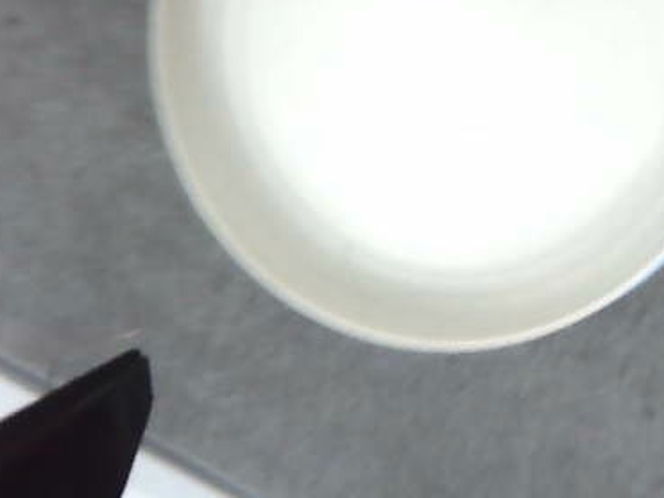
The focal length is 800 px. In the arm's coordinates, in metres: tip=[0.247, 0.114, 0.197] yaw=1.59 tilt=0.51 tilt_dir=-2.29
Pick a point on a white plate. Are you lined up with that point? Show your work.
White plate: at (459, 42)
Going straight down, the gripper lands at: (624, 258)
Offset right in the picture ~ -0.064 m
Offset up in the picture ~ 0.074 m
Picture right, in the arm's axes = (cos(yaw), sin(yaw)) = (cos(1.59), sin(1.59)) = (-0.019, 1.000)
Picture up, in the arm's axes = (-sin(yaw), cos(yaw)) = (-1.000, -0.019)
Move = offset right * picture right + offset up * picture up = -0.064 * (-0.019, 1.000) + 0.074 * (-1.000, -0.019) = (-0.073, -0.065) m
Target = tip + move = (0.247, 0.114) + (-0.073, -0.065) = (0.174, 0.049) m
Distance to move = sqrt((-0.073)**2 + (-0.065)**2) = 0.098 m
Lined up (within 0.02 m)? 0.098 >= 0.02, so no
